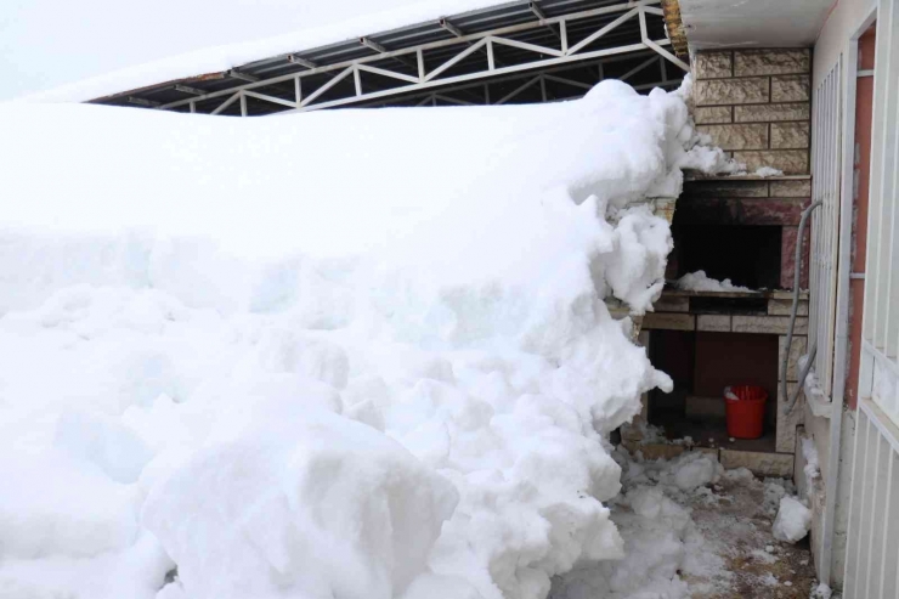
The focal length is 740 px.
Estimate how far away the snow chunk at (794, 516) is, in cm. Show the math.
Opposite edges: (791, 495), (791, 544)
Actual size ≈ 32.5 cm
Size in the image = 544 - 495 = 49 px
Depth = focal length * actual size / size in the image = 740 * 32.5 / 49 = 490.8 cm
